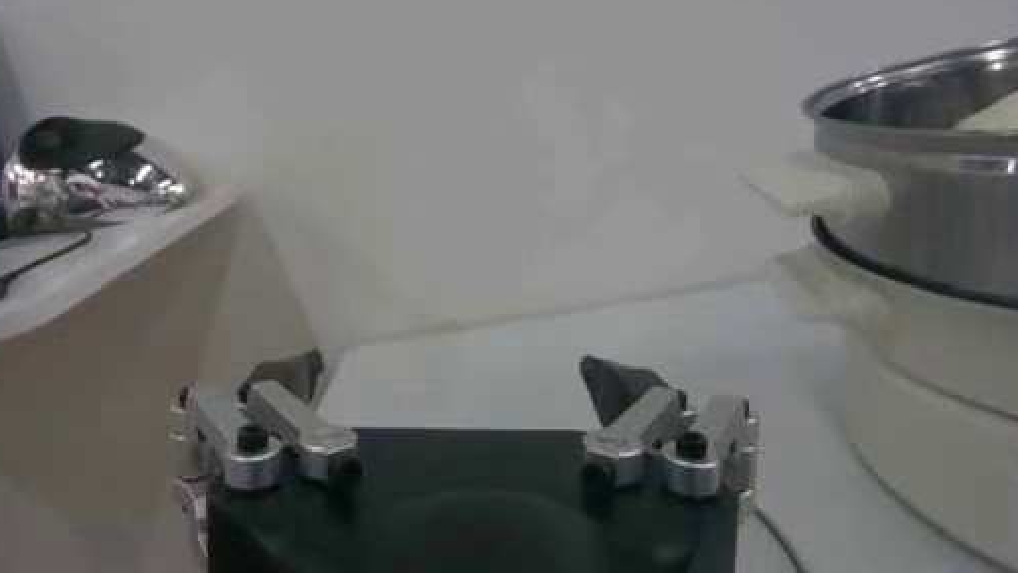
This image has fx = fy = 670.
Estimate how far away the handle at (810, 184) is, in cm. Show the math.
Physical span ≈ 7.2 cm
Edge pixels: (748, 174), (889, 198)
Apparent span = √((889 - 748)² + (198 - 174)²) = 143 px
Depth = focal length · physical span / apparent span = 670 · 7.2 / 143 = 33.7 cm
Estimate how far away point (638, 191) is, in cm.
66.5
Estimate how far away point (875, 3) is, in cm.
60.2
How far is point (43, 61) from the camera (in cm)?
70.3
